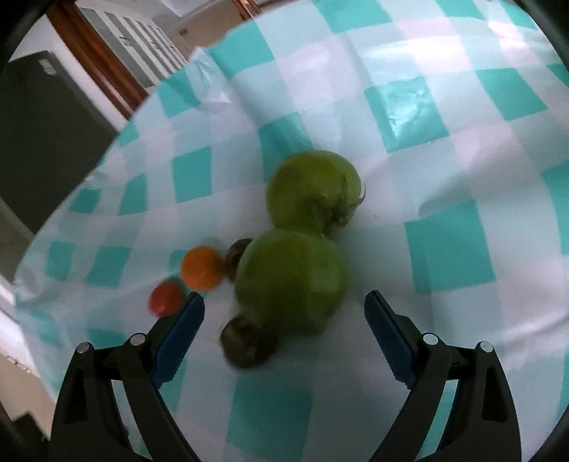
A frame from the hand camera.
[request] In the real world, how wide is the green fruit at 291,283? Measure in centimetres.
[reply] 5.5
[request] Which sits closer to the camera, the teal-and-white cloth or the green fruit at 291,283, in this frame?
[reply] green fruit
